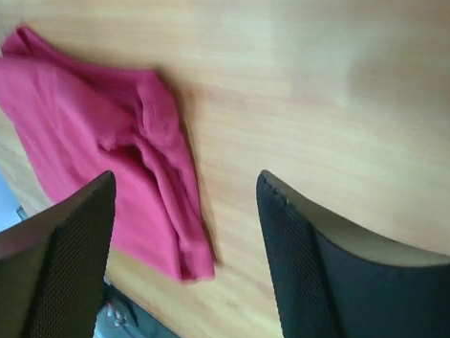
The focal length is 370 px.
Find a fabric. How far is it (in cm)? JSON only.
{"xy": [86, 119], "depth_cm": 24.8}
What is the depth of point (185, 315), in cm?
47.8
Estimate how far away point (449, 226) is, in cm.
16.1
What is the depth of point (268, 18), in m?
0.162
